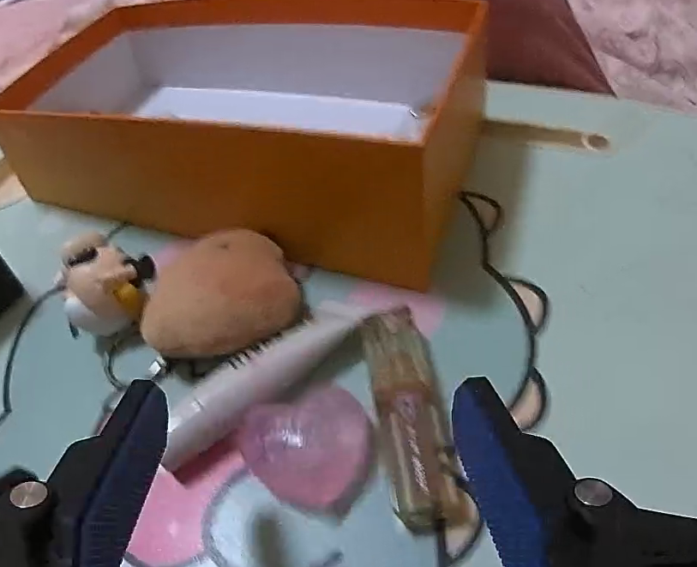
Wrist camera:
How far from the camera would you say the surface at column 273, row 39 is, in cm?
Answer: 27.1
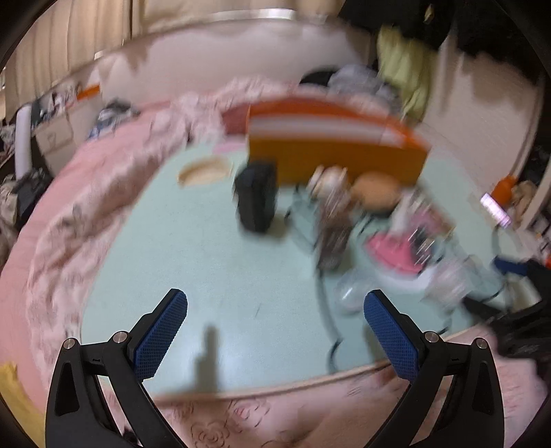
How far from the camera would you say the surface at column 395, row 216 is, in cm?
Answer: 18.8
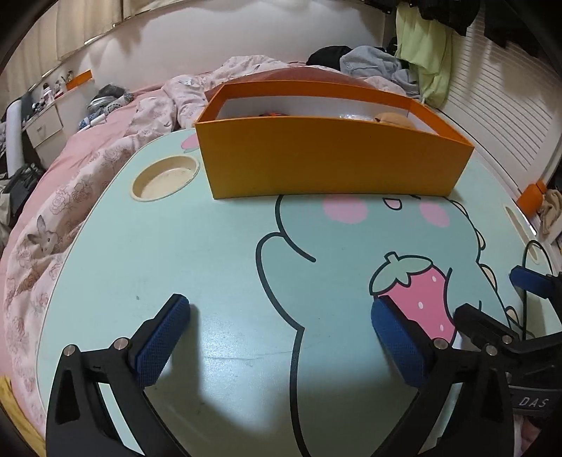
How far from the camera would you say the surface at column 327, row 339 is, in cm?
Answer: 10.1
